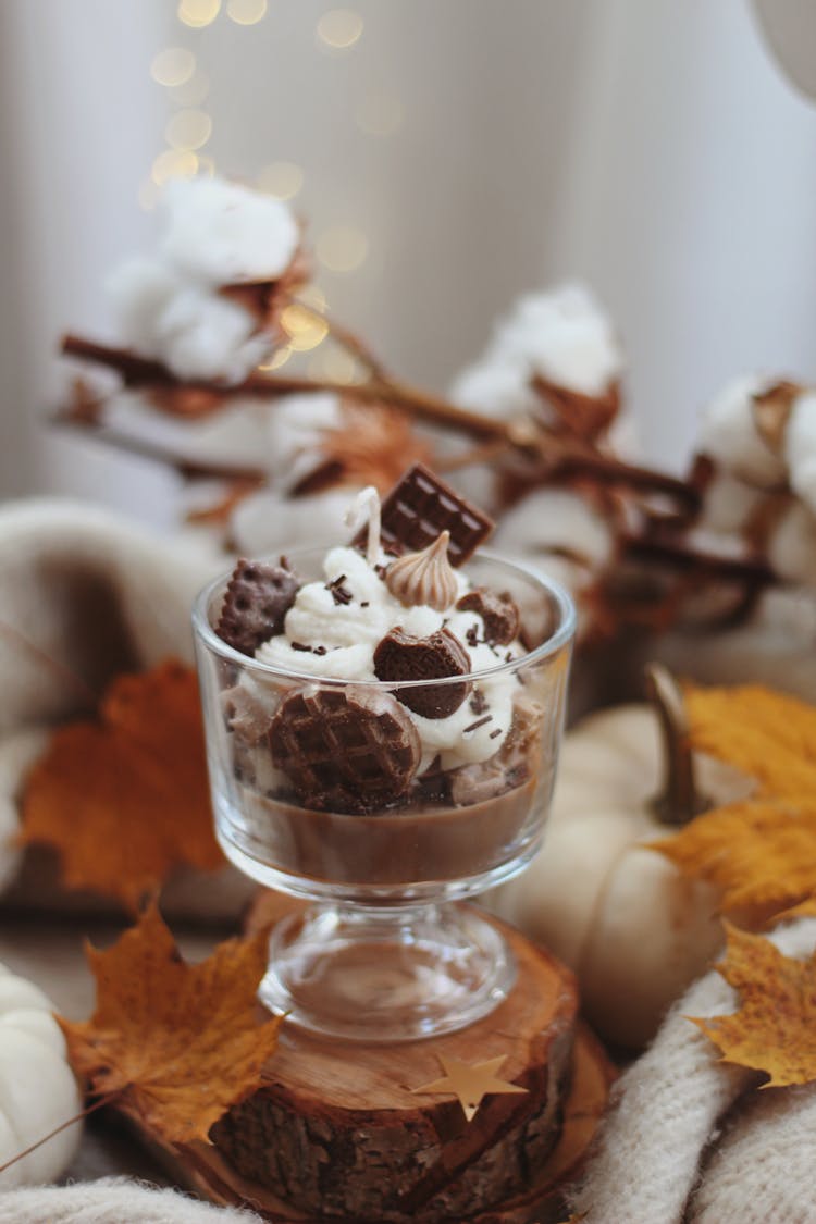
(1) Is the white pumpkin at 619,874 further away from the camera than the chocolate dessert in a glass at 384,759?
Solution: yes
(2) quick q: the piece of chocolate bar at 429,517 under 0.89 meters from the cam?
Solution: yes
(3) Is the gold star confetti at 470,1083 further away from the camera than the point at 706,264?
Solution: no
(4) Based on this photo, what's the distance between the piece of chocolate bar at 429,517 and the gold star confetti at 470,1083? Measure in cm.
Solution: 12.9 centimeters
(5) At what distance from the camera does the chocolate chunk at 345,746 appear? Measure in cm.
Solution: 40.7 centimeters
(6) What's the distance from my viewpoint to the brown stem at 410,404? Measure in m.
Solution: 0.599 meters
